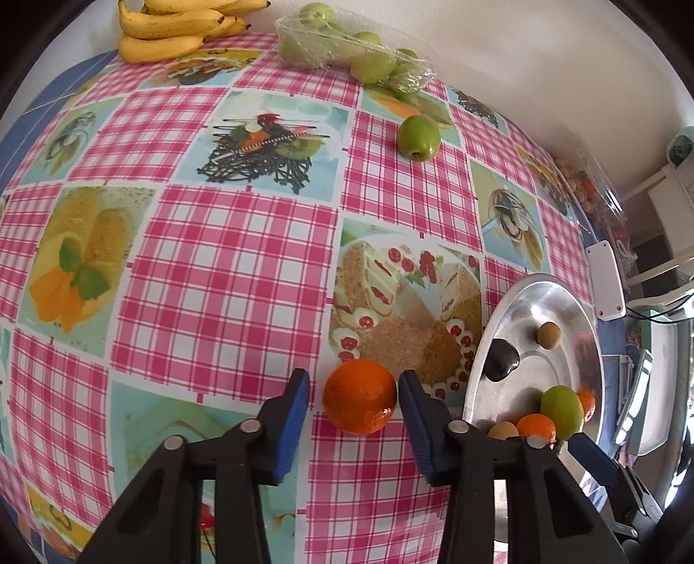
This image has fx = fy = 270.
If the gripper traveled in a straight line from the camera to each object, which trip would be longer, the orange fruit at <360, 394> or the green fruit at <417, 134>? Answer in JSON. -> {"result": "the green fruit"}
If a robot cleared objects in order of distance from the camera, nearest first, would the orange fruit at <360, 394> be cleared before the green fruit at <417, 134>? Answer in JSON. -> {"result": "yes"}
